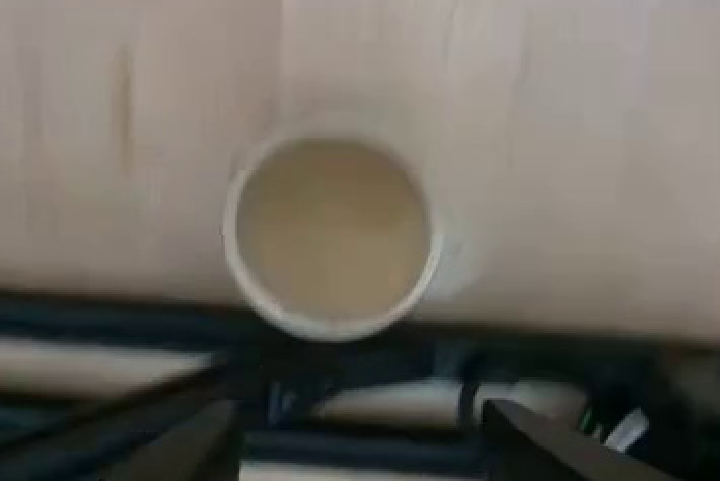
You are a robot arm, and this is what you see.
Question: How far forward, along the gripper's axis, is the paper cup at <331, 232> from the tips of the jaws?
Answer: In the gripper's forward direction, the gap from the tips to the paper cup at <331, 232> measures 73 mm.

